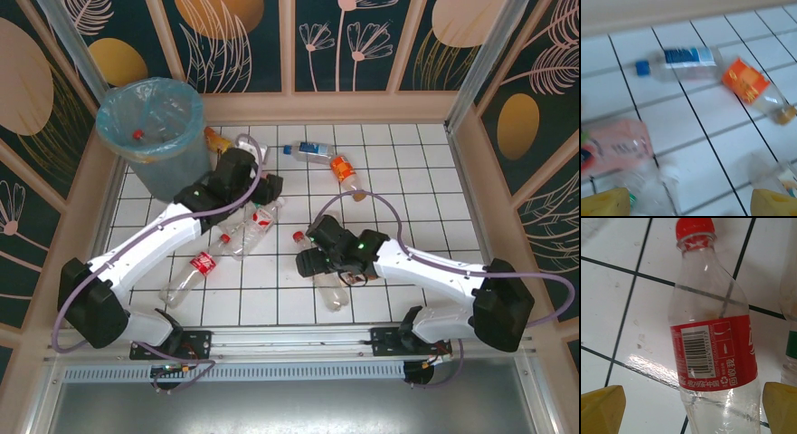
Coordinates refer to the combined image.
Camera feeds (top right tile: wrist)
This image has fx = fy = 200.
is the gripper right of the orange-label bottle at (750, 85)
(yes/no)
No
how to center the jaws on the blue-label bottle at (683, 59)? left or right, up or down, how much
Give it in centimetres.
Left: 1.0 centimeters, up: 1.4 centimeters
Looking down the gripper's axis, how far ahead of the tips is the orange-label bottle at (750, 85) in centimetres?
Approx. 29.0 centimeters
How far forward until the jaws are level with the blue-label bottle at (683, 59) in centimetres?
Approx. 31.4 centimeters
